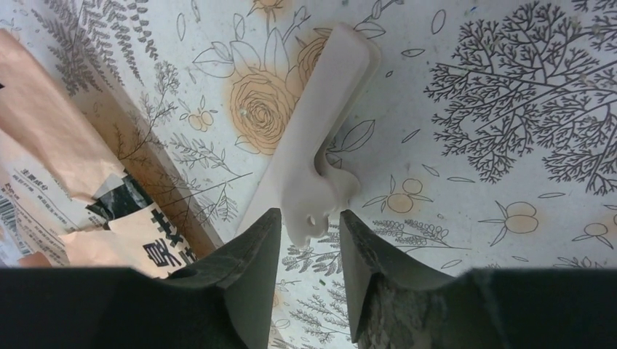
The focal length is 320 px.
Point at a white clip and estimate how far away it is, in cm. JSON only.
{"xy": [305, 187], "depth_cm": 14.5}
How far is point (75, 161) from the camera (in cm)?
16.8
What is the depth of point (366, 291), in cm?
7.7
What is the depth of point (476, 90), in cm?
10.9
